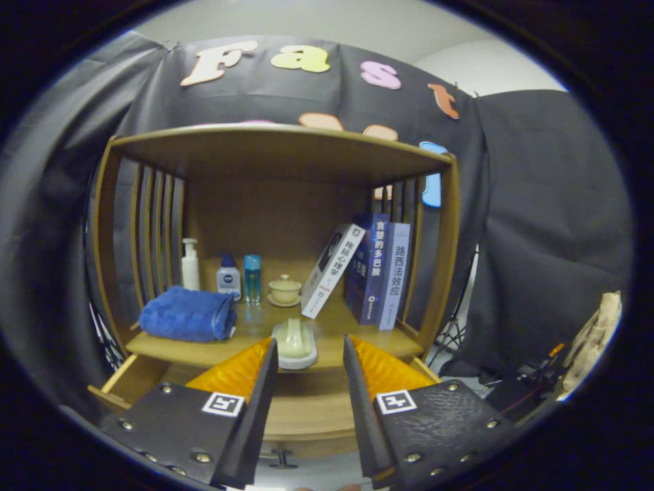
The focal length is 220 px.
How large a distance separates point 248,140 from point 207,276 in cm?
46.6

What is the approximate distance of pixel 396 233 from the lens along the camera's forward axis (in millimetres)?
415

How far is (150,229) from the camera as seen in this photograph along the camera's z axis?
349mm

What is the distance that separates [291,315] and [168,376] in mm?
335

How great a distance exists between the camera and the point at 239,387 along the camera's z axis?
0.08 metres

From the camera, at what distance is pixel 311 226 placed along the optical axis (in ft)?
2.07

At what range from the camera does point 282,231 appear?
24.18 inches

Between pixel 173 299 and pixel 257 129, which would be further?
pixel 173 299

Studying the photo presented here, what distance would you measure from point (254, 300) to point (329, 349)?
27.0 centimetres

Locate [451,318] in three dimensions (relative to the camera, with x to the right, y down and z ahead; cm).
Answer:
(72.8, 47.3, 108.4)

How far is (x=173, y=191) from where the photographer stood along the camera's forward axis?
17.52 inches

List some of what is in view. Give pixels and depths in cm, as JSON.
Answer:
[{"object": "wooden top shelf", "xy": [281, 146], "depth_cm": 32.2}, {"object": "white pump bottle", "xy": [190, 264], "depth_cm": 48.1}, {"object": "lidded cup", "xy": [285, 290], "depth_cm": 51.7}, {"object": "folded blue towel", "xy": [187, 315], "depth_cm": 31.5}, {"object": "countertop", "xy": [199, 350], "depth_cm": 29.4}]

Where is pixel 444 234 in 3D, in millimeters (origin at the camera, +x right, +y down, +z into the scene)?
(195, -23, 334)

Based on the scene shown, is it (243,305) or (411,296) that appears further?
(243,305)

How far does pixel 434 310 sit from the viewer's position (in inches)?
13.29

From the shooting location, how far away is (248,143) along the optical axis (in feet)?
0.98

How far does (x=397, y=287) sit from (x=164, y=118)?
0.92m

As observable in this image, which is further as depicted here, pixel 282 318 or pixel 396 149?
pixel 282 318
